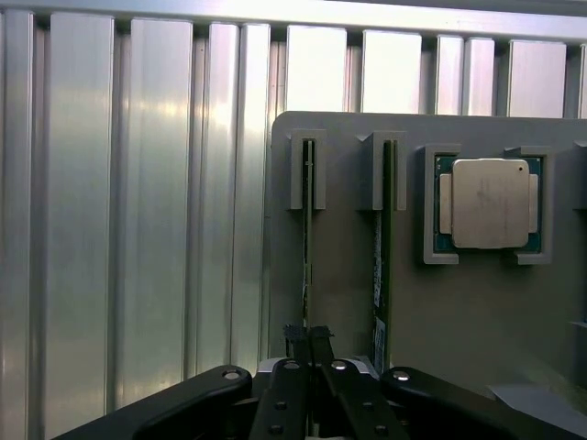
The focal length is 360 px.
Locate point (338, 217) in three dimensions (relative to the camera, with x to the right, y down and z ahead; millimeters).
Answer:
(23, -3, 182)

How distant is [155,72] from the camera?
0.184 m

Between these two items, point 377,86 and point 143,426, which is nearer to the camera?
point 143,426

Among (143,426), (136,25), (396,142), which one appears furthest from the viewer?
(136,25)

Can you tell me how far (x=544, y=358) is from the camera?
189 mm

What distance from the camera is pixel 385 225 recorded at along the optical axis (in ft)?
0.536

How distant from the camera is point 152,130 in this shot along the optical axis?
0.607 feet

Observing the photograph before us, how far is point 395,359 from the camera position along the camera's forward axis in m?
0.185

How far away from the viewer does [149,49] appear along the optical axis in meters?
0.184

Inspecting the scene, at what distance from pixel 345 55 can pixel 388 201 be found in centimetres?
8.5

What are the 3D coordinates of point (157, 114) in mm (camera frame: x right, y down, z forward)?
(-70, -57, 185)

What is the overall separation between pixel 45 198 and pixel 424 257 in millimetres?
192

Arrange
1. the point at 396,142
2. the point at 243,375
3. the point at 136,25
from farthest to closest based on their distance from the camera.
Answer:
the point at 136,25
the point at 396,142
the point at 243,375

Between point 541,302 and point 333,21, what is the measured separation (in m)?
0.184

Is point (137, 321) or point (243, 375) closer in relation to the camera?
point (243, 375)

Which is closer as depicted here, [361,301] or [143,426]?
[143,426]

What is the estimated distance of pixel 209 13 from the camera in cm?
18.4

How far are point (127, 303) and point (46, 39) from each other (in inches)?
5.56

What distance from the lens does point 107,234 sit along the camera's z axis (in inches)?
7.27

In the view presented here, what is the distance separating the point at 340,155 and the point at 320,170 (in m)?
0.028

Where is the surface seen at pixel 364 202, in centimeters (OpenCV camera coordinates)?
(3.4, -1.1, 17.3)

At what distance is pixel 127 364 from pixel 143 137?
0.119 m

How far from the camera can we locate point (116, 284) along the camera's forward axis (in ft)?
0.612
